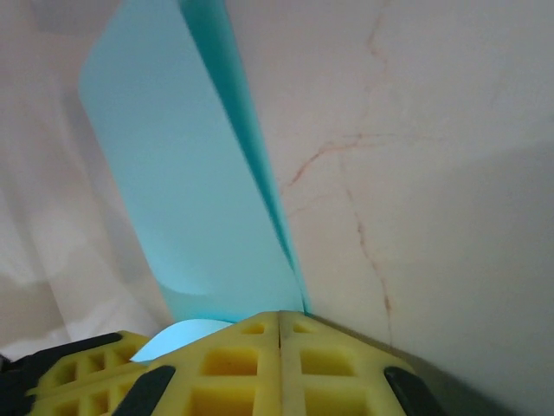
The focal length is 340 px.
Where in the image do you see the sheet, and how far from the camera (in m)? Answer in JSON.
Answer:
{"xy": [186, 200], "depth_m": 0.116}

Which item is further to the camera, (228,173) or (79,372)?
(79,372)

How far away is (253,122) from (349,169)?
0.029m

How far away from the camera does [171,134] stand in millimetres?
108

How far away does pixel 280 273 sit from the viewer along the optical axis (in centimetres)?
9.2

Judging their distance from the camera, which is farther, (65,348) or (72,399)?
(65,348)

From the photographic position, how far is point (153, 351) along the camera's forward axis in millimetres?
143

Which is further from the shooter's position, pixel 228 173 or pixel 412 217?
pixel 228 173

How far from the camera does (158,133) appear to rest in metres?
0.114

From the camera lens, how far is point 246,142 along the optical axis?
0.086 metres

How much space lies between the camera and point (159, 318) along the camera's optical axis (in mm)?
188

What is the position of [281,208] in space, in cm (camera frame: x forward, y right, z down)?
(8.6, 0.2, 0.0)

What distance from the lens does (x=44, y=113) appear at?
24.9 cm

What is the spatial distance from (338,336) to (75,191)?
0.779ft

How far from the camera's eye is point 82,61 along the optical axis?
16.0cm

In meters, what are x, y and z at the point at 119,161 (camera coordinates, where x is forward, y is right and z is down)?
(0.149, -0.068, -0.020)

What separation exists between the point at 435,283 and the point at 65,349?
16.8cm

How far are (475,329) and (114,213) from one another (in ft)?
0.603
